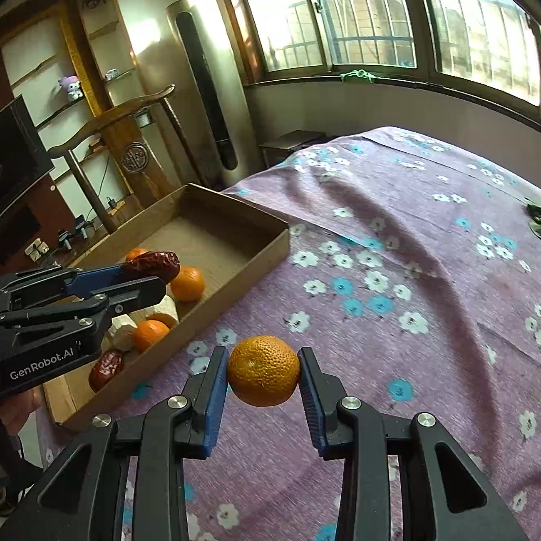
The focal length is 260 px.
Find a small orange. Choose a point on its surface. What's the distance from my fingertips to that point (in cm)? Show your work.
Where the fingertips would meet: at (262, 357), depth ≈ 12.9 cm
Small orange: at (186, 288), depth ≈ 23.9 cm
Ahead = object depth − fingertip depth = 23.9 − 12.9 = 11.0 cm
Right of the fingertips ≈ -7.2 cm
Down from the fingertips ≈ -3.6 cm
Distance = √(ahead² + right² + down²) = √(11.0² + (-7.2)² + (-3.6)²) = 13.6 cm
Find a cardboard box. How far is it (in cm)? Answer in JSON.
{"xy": [217, 233], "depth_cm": 31.9}
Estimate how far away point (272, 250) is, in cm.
24.9
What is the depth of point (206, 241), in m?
0.315
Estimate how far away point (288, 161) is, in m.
0.423
